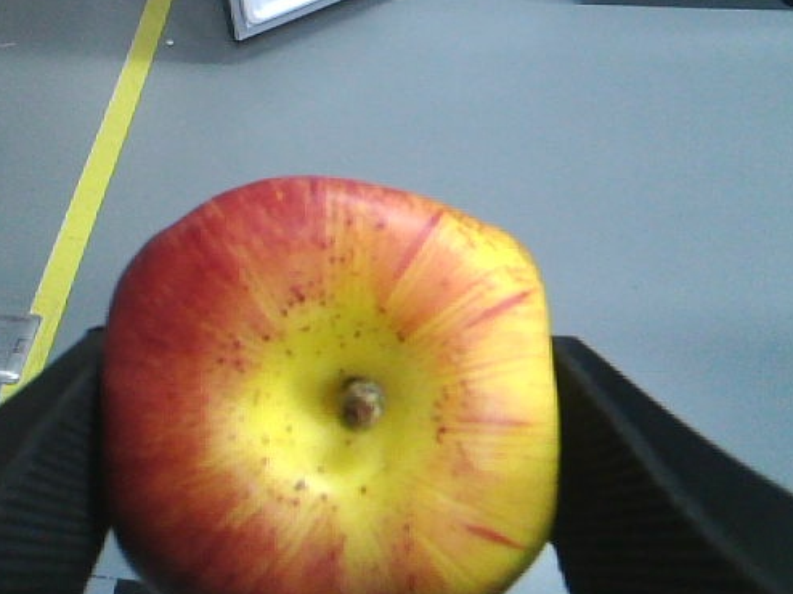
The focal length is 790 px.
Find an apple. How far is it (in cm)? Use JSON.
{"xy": [331, 402], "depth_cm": 10.6}
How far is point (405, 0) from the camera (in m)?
1.707
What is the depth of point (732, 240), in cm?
129.9
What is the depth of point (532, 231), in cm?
132.9
